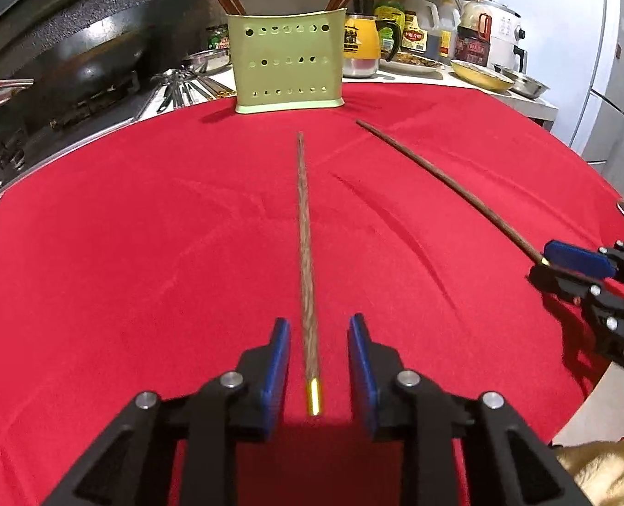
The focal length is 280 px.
(1) the depth at the spot at pixel [398, 205]? Report lengths in millimeters. Number only.
Solution: 193
(2) Compute the depth of the spot at pixel [120, 281] in camera coordinates. Report lengths in millimeters. Number only.
Solution: 151
(3) I'm trying to figure out if the spot at pixel [192, 263] or the spot at pixel [271, 202] is closer to the camera. Which?
Solution: spot at pixel [192, 263]
(4) Quick one: depth of the spot at pixel [277, 280]? Report lengths in millimeters. Number only.
Solution: 152
(5) need distance the spot at pixel [120, 281] to the spot at pixel [465, 286]
Report lengths in millimeters. Number only.
Solution: 211
(6) Estimate how far from the lens the spot at pixel [465, 286] is. Report lengths in millimeters. Number only.
Solution: 146
(7) what is distance of the spot at pixel [459, 270] to the camera
Report lengths in millimeters. Number only.
Solution: 153
